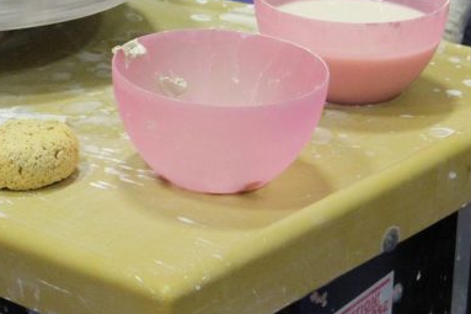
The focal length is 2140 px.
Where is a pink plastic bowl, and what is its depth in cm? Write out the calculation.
Location: (217, 104)
Edges: (116, 96), (320, 113)
Apparent size = sqrt((320 - 116)^2 + (113 - 96)^2) = 205 px
Real size: about 14.5 cm
Distance = focal length * real size / apparent size = 2140 * 14.5 / 205 = 151.4 cm
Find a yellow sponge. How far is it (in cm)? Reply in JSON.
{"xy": [22, 154], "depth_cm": 150.6}
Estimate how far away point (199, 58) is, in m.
1.63
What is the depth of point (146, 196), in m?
1.52
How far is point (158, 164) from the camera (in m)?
1.53
